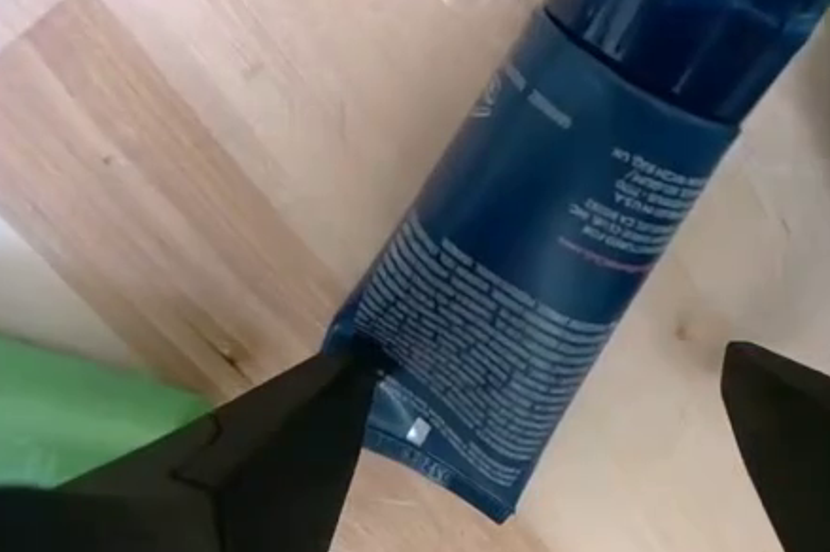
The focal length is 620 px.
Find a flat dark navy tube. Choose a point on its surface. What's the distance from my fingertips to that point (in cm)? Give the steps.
Where the fingertips would meet: at (552, 366), depth ≈ 10.9 cm
Flat dark navy tube: at (588, 201), depth ≈ 7.8 cm
Forward = object depth - fingertip depth = 7.8 - 10.9 = -3.1 cm
Right of the fingertips ≈ 0.2 cm
Down from the fingertips ≈ -2.6 cm
Distance = √(forward² + right² + down²) = √((-3.1)² + 0.2² + (-2.6)²) = 4.1 cm
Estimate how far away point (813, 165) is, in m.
0.095
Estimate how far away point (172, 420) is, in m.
0.102
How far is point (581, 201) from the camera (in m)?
0.078
